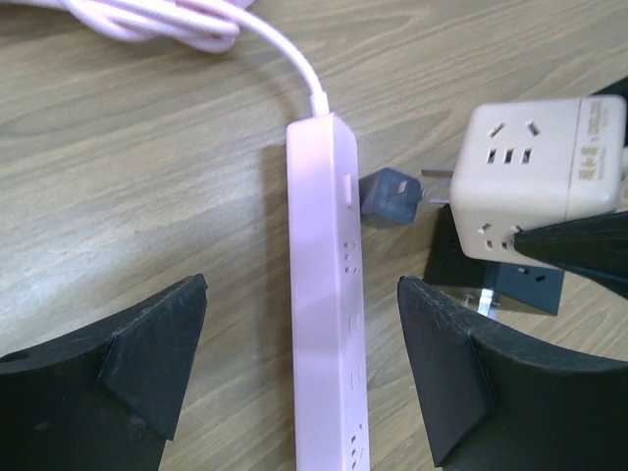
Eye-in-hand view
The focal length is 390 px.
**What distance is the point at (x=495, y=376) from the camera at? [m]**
0.073 meters

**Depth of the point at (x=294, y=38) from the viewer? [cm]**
23.6 centimeters

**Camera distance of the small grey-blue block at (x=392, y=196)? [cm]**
21.5 centimeters

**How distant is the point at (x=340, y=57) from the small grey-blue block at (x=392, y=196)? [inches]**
4.1 inches

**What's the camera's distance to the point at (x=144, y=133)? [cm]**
20.1 centimeters

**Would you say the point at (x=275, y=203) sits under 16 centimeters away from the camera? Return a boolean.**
false

